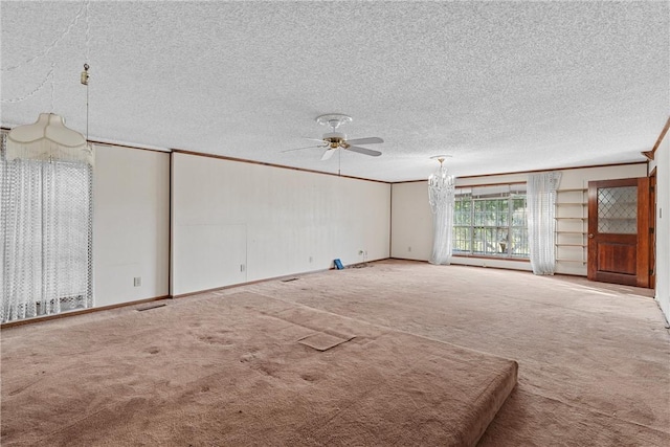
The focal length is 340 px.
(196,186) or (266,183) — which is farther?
(266,183)

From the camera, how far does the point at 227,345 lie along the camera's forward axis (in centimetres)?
301

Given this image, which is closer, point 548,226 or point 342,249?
point 548,226

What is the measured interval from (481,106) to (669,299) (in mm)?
3349

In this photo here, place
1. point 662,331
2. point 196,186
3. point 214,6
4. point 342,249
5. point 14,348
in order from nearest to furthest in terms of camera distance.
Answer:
1. point 214,6
2. point 14,348
3. point 662,331
4. point 196,186
5. point 342,249

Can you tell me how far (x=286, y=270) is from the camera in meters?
7.31

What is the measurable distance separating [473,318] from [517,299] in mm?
1431

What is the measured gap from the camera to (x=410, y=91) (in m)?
2.88

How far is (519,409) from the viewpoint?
91.4 inches

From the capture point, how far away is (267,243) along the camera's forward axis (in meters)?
6.88

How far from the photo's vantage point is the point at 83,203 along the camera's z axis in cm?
451

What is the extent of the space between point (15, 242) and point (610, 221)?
31.0ft

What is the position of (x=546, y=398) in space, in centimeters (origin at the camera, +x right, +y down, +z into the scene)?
(151, 125, 244)

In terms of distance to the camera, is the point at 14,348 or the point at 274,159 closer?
the point at 14,348

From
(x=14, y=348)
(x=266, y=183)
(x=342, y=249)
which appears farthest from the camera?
(x=342, y=249)

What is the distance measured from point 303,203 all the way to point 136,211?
3.44 m

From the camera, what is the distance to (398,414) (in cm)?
199

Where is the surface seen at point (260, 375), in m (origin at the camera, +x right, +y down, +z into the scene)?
(-0.54, 1.10, 2.47)

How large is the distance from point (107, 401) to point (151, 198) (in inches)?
145

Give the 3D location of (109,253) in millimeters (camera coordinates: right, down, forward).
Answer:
(-3149, 424, 4777)

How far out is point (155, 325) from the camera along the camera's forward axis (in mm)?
3576

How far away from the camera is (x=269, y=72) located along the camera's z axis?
251cm

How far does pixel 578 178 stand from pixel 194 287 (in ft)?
25.9
